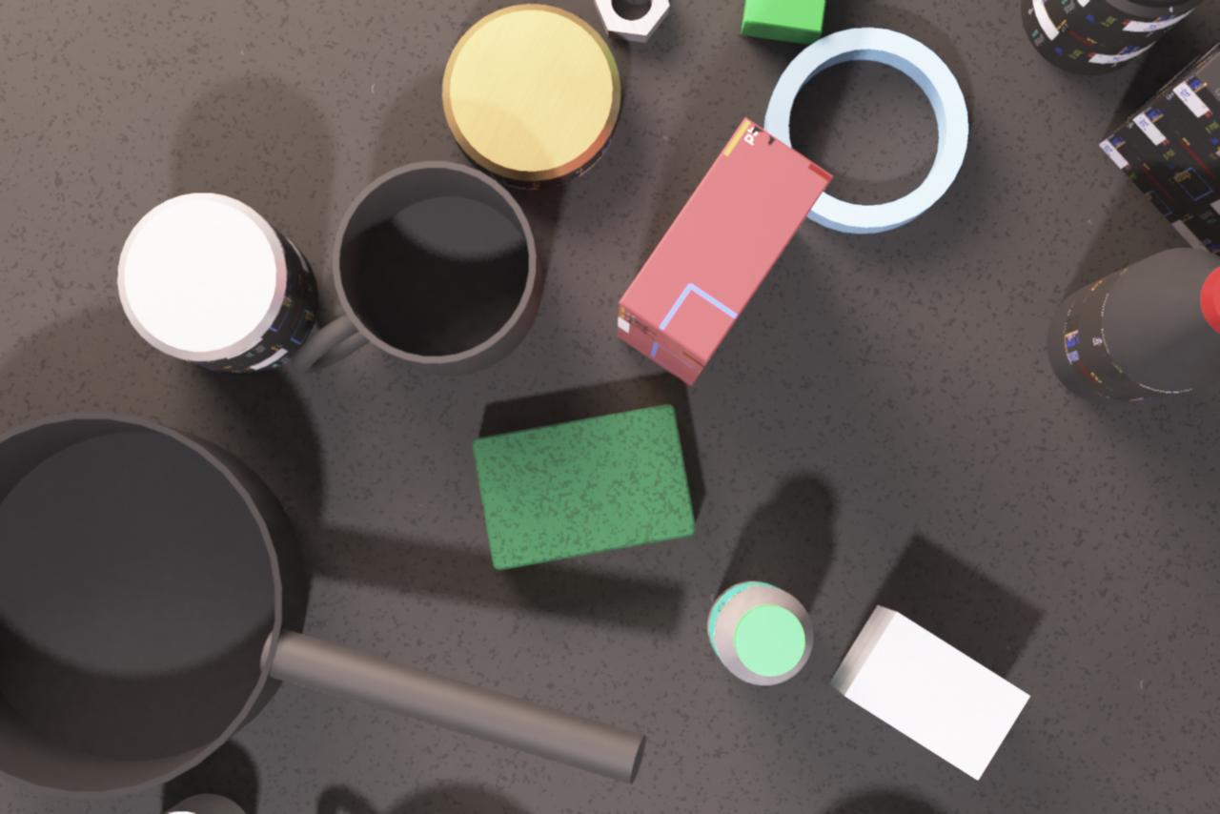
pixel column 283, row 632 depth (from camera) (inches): 36.6
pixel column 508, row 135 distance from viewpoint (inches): 39.2
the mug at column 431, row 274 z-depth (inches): 40.3
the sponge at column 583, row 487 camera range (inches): 39.0
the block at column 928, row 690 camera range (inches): 37.4
